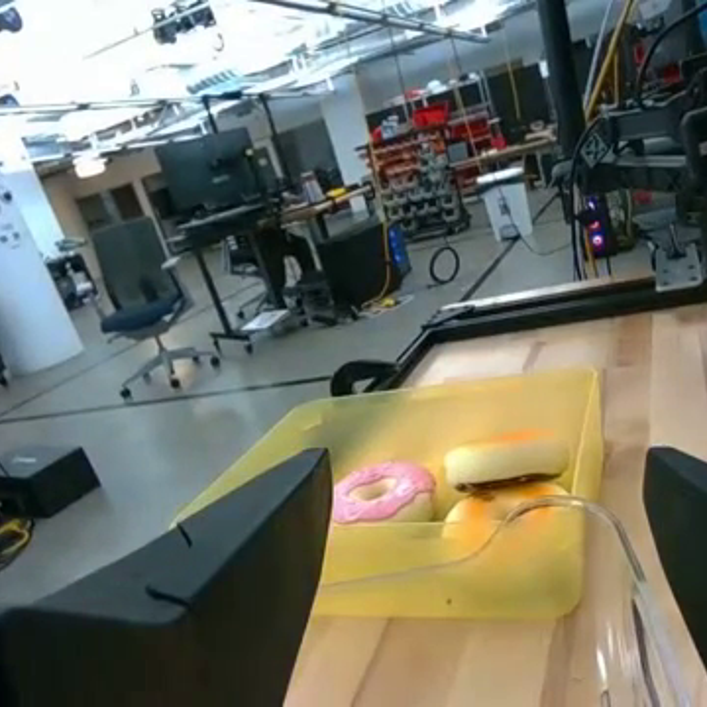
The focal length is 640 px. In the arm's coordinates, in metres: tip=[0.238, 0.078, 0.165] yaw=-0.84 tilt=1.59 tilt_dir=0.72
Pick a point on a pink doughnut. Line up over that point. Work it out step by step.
Pink doughnut: at (381, 491)
Going straight down, the gripper lands: below the image
Gap right in the image: about -0.097 m
Gap up in the image: about 0.306 m
Image right, in the arm's axes = (cos(yaw), sin(yaw)) = (cos(-0.84), sin(-0.84)) = (0.667, -0.745)
Image up, in the arm's axes = (-sin(yaw), cos(yaw)) = (0.745, 0.667)
Move = gap right * image right + gap up * image up = -0.097 * (0.667, -0.745) + 0.306 * (0.745, 0.667) = (0.163, 0.276) m
Goal = tip + move = (0.238, 0.078) + (0.163, 0.276) = (0.401, 0.354) m
Length of the move = sqrt(0.163^2 + 0.276^2) = 0.321 m
Lined up already (within 0.02 m)? 0.321 >= 0.02, so no
